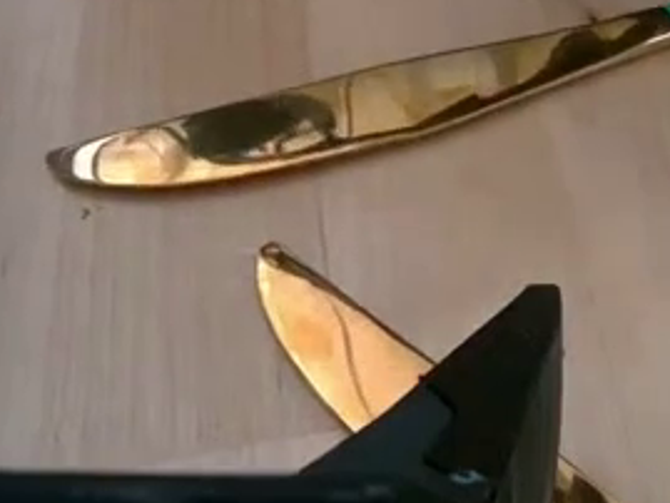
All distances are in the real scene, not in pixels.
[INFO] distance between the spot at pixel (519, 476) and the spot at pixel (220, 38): 13.4 centimetres
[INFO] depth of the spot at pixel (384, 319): 14.6 centimetres
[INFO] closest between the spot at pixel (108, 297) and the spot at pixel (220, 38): the spot at pixel (108, 297)
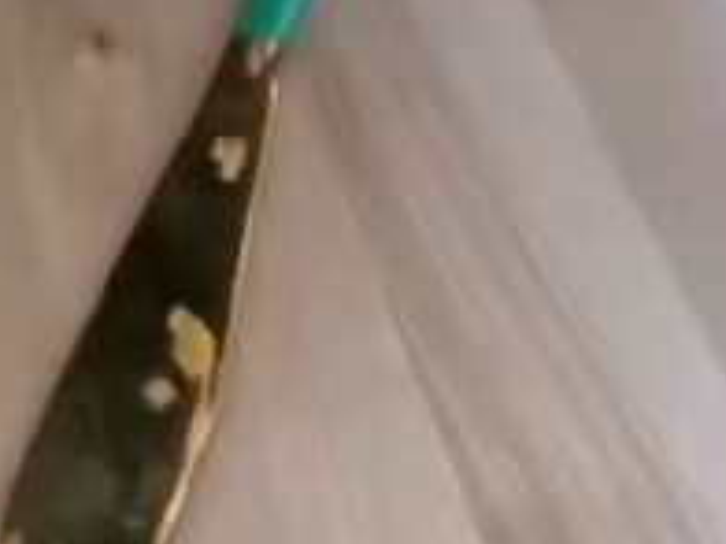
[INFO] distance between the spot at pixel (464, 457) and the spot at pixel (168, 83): 7.1 centimetres
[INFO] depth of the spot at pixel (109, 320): 15.4 centimetres
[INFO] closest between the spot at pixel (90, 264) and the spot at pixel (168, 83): the spot at pixel (90, 264)
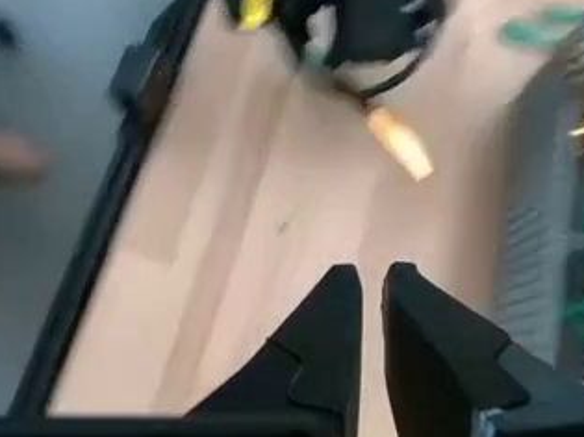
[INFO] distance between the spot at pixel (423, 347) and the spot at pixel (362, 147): 44.5 centimetres
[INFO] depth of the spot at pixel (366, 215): 50.0 centimetres
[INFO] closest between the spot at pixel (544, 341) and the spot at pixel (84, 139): the spot at pixel (544, 341)
